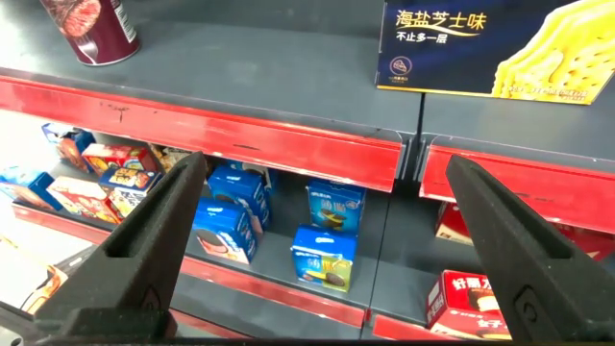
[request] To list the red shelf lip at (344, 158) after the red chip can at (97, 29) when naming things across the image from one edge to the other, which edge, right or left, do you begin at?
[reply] Left.
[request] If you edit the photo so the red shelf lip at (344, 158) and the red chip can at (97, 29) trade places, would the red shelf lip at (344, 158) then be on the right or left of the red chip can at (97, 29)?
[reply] Left.
